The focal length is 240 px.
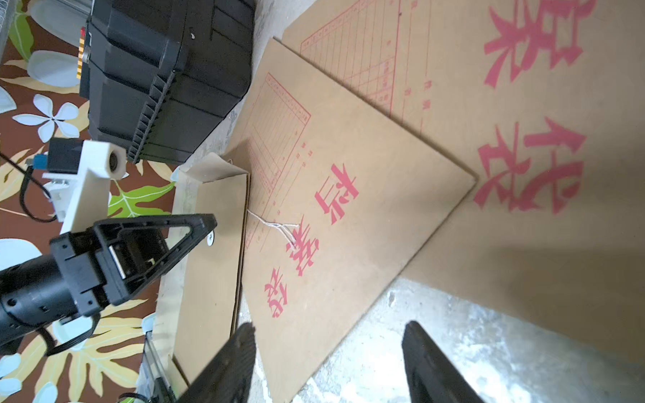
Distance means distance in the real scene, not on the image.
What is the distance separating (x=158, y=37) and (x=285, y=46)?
0.151 m

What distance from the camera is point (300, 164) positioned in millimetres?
234

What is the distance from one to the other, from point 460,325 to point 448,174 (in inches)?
2.89

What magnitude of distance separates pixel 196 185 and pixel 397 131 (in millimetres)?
477

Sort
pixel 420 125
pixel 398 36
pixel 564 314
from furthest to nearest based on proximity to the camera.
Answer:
pixel 398 36, pixel 420 125, pixel 564 314

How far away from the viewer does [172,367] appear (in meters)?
0.461

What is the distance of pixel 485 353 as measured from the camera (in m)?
0.114

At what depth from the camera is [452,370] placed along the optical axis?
7.0cm

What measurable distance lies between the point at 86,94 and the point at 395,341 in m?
0.641

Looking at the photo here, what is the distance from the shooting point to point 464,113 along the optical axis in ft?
0.421

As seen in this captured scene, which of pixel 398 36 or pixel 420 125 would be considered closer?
pixel 420 125

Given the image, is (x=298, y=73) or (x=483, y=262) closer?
(x=483, y=262)

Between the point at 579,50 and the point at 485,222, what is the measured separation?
73 millimetres

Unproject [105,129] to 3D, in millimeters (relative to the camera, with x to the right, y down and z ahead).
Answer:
(-411, -127, 465)

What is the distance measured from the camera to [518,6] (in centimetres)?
11.0

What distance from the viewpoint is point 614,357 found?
8.6 cm

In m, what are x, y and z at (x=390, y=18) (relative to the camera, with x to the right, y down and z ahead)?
(0.051, -0.128, 0.178)

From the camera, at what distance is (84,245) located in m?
0.206

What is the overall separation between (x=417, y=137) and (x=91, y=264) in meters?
0.264

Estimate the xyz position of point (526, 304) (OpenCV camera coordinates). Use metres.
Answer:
(0.088, 0.041, 0.103)

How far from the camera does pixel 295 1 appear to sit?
0.310 meters

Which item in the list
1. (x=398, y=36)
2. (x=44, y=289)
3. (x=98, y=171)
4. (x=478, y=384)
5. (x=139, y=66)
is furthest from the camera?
(x=139, y=66)

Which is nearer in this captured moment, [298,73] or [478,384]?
[478,384]
